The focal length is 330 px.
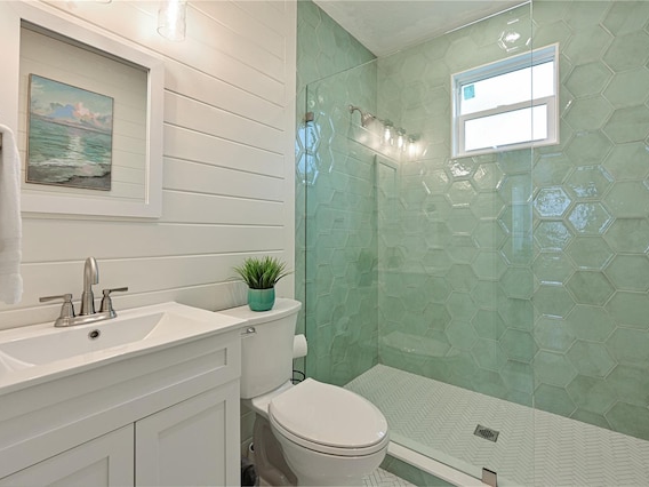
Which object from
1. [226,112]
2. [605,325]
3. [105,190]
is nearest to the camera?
[105,190]

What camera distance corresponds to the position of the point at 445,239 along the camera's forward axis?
1941 mm

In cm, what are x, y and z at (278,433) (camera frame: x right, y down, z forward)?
(-17, 70, 119)

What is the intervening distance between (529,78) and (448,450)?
1895 mm

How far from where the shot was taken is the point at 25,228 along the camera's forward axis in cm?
98

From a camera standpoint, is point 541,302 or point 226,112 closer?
point 226,112

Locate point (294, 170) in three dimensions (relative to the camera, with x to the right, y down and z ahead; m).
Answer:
(-0.18, -0.44, 1.95)

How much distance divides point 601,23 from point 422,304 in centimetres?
190

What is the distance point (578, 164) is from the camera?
1.91 meters

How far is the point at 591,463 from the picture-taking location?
1570 millimetres

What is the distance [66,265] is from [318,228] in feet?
4.32

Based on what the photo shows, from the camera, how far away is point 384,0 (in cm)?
204

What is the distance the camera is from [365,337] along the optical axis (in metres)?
2.22

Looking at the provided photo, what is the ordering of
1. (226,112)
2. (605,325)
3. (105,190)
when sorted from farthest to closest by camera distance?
(605,325), (226,112), (105,190)

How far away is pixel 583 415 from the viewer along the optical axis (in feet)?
6.21

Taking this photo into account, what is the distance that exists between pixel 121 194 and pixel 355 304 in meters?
1.50

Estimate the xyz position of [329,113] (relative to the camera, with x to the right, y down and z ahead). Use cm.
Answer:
(3, -83, 209)

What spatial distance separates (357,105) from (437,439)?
1965 mm

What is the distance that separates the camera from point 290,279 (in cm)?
193

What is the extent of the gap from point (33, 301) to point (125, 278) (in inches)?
10.2

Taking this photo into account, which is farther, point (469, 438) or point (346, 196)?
point (346, 196)

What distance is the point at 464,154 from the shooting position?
187 cm

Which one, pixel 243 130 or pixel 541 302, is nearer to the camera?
pixel 243 130
